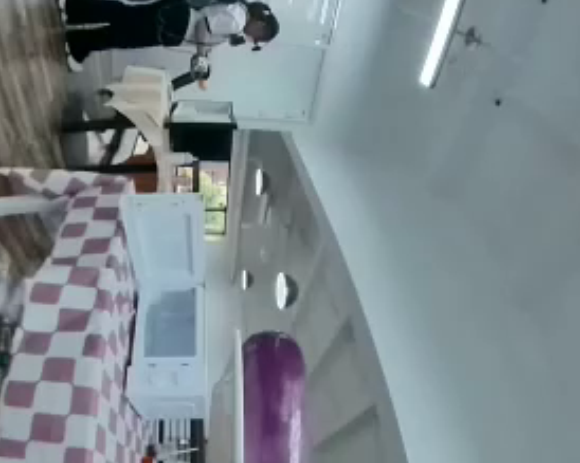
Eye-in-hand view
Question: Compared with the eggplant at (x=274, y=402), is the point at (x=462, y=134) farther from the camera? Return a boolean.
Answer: true

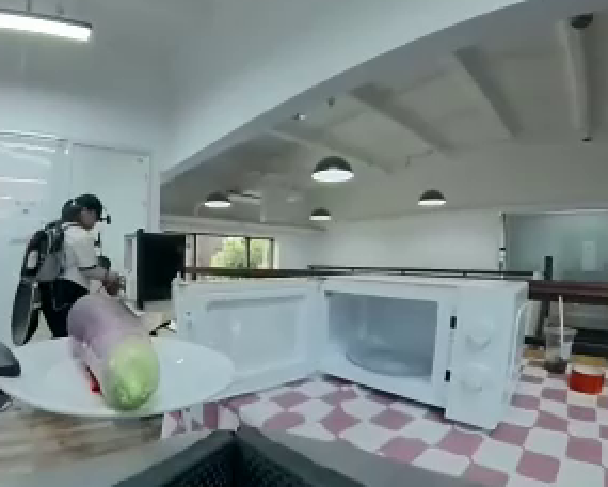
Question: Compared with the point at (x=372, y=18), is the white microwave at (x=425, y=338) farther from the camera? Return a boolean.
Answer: false

